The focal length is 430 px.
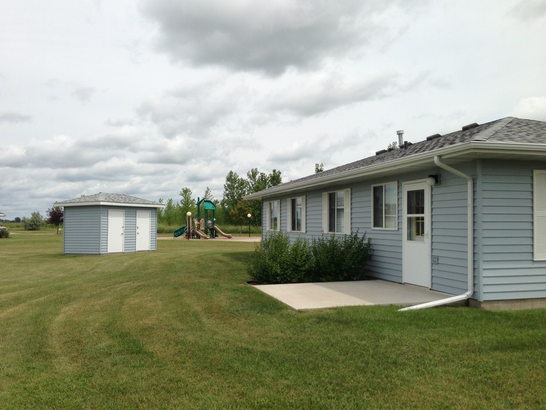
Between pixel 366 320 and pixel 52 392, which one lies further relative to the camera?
pixel 366 320

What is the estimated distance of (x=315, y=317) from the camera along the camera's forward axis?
6.32 metres

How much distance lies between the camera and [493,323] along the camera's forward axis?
5914mm

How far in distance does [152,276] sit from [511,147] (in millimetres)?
8840

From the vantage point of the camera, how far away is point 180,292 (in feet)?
29.3

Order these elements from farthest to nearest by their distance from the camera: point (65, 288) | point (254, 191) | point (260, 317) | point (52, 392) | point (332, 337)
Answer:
point (254, 191), point (65, 288), point (260, 317), point (332, 337), point (52, 392)

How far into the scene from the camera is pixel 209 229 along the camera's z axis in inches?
1593

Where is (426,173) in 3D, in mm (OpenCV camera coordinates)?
(3016, -610, 8539)

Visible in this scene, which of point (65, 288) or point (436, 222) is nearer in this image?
point (436, 222)

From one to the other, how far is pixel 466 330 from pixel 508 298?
2000 mm

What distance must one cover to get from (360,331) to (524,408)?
2.25m

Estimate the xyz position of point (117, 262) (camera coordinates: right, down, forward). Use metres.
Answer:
(-5.58, 2.07, 15.58)

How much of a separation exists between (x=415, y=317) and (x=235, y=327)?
257 centimetres

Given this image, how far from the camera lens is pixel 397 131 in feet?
43.3

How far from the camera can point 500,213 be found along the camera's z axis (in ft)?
23.2

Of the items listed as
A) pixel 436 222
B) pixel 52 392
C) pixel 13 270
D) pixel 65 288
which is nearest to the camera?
pixel 52 392

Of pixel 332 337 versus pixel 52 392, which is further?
pixel 332 337

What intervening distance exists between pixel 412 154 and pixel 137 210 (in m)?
16.2

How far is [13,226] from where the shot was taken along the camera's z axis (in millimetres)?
77125

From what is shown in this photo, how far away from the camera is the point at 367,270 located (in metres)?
10.7

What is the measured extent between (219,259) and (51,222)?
3474 centimetres

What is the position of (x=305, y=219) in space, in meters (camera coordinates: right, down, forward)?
(1.09, 0.49, 14.73)

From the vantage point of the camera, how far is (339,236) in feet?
39.7
